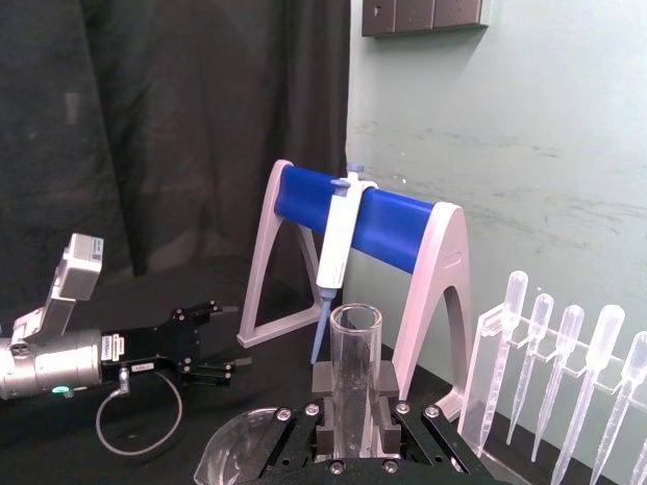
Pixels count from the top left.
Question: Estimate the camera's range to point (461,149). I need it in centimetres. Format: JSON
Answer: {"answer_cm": 77.8}

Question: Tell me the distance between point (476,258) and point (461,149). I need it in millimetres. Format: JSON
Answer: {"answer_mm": 214}

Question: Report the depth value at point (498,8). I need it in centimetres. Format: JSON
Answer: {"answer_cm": 67.5}

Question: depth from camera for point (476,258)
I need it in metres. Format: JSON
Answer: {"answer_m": 0.805}

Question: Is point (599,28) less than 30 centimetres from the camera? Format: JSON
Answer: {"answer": false}

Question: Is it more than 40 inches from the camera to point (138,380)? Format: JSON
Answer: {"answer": false}

